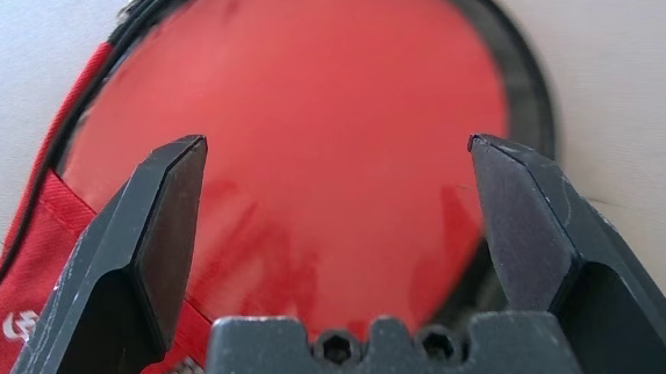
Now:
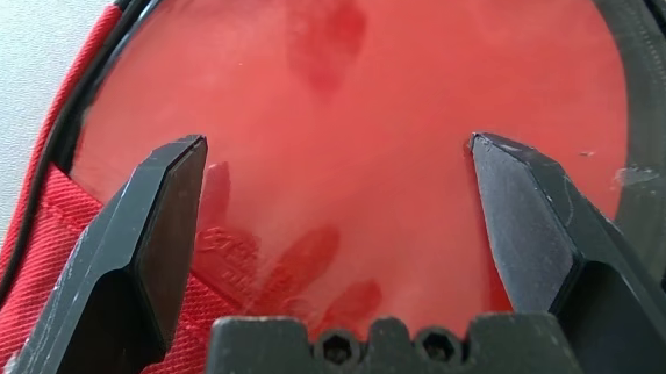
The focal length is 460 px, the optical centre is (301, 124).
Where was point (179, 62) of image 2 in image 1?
[154, 88]
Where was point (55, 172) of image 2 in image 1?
[52, 177]
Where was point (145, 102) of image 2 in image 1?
[124, 121]
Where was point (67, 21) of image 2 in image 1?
[67, 40]
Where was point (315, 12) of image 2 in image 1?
[269, 51]
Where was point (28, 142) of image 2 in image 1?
[29, 143]
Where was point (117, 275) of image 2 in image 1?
on the gripper
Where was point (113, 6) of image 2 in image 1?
[102, 39]
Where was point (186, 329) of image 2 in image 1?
hidden
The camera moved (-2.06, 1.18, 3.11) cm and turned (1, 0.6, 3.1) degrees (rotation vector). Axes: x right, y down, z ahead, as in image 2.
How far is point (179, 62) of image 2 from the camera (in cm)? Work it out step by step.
Same point in image 1: (154, 88)
Lens distortion: small
Without the rotation = (154, 88) rotated by (-1, -0.6, -3.1) degrees = (147, 104)
Disparity in y = 104 − 62 = 42 px
Pixels from centre = 104 − 124 = -20 px
Depth = (focal length × move down − pixels from centre × move ahead) ÷ disparity = (460 × 1.18 − (-20) × 3.11) ÷ 42 = (542.8 − (-62.2)) ÷ 42 = 605 ÷ 42 = 14.4 cm
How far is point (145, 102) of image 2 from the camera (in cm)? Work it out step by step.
Same point in image 1: (124, 121)
Lens distortion: small
Without the rotation = (124, 121) rotated by (-1, -0.6, -3.1) degrees = (119, 139)
Disparity in y = 139 − 102 = 37 px
Pixels from centre = 139 − 124 = 15 px
Depth = (focal length × move down − pixels from centre × move ahead) ÷ disparity = (460 × 1.18 − 15 × 3.11) ÷ 37 = (542.8 − 46.65) ÷ 37 = 496.15 ÷ 37 = 13.4 cm
